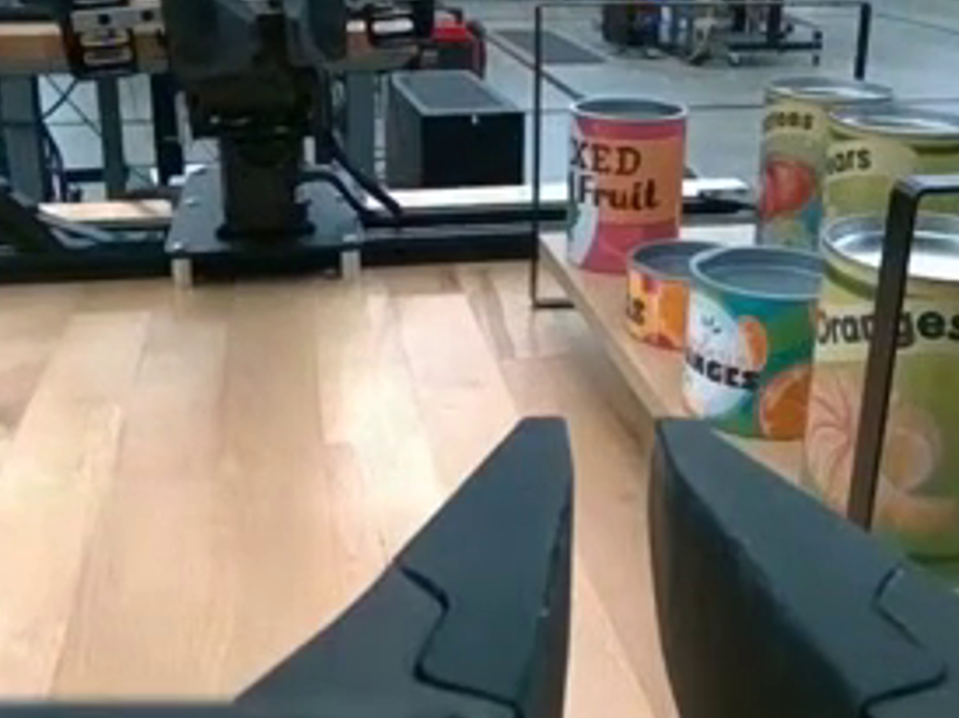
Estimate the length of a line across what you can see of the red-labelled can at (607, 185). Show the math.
Physical size ≈ 5.9 cm
Edges: (568, 185), (680, 185)
Apparent size = 680 - 568 = 112 px
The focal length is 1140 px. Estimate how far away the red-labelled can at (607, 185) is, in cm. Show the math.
Distance = focal length × physical size / apparent size = 1140 × 5.9 / 112 = 60.1 cm
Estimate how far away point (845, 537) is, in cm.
7.8
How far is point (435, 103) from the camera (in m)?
2.55
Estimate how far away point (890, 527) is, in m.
0.34
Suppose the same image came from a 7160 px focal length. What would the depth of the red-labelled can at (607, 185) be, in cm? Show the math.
Distance = focal length × physical size / apparent size = 7160 × 5.9 / 112 = 377.2 cm
